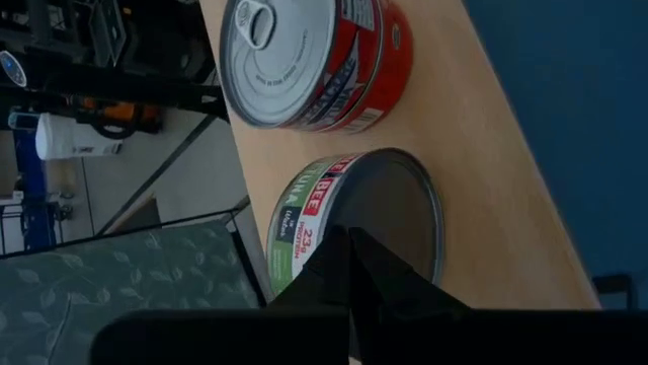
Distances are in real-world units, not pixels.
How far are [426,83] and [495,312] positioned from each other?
0.488 feet

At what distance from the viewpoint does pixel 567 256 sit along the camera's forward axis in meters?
0.128

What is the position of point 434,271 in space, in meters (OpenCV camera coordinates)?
(0.051, 0.040, 0.154)

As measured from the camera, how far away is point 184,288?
4.993 ft

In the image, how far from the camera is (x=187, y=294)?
1516 millimetres

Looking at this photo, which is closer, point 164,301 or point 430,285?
point 430,285

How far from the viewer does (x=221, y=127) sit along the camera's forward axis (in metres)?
2.078

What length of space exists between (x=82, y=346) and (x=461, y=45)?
156.6cm

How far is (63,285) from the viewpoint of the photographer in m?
1.237

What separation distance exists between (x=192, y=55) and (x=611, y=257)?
2.239 meters

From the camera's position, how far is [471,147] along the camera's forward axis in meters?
0.152

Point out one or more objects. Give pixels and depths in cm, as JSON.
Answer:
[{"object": "silver pull-tab lid", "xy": [319, 61], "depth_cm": 13.1}]

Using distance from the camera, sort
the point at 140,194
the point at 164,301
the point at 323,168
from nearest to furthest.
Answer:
the point at 323,168, the point at 164,301, the point at 140,194

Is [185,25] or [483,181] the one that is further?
[185,25]

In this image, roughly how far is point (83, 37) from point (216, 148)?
1773 mm

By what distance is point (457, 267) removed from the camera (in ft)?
0.510

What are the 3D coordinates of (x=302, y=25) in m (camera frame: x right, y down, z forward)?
(-0.010, -0.067, 0.137)

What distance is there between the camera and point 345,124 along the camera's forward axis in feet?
0.560
